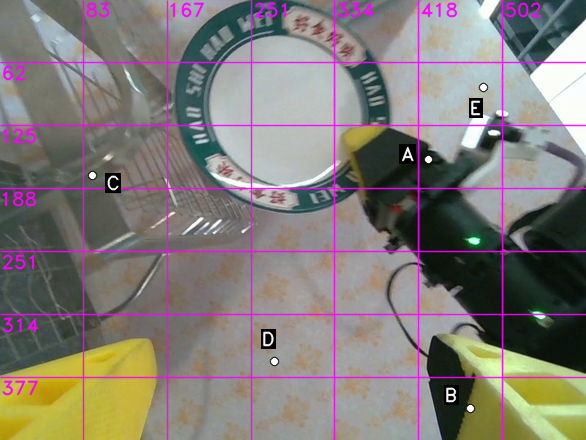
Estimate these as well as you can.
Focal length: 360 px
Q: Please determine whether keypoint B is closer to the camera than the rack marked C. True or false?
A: true
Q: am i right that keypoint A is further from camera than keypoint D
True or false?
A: false
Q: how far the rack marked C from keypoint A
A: ~23.1 cm
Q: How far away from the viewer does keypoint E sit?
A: ~65.7 cm
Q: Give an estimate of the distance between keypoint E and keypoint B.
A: ~72.5 cm
